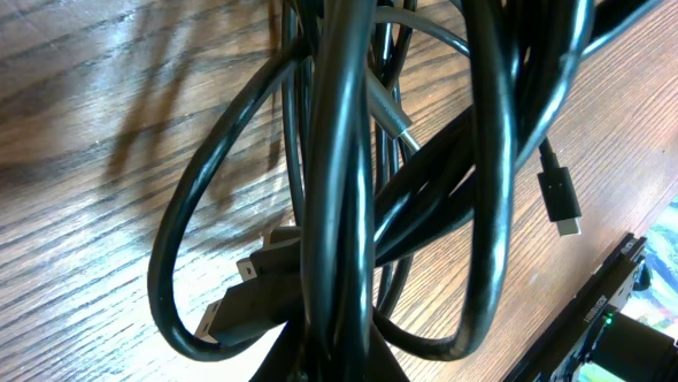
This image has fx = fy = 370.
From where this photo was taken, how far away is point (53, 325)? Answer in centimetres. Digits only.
10
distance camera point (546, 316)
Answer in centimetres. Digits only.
39
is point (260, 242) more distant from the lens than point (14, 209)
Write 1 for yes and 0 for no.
1
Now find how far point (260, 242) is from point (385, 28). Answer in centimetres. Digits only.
9
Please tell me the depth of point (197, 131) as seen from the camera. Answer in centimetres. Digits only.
11
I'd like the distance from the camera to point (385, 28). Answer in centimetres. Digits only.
13
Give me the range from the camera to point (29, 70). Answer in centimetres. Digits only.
8
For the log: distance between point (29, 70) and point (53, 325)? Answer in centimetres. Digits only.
7
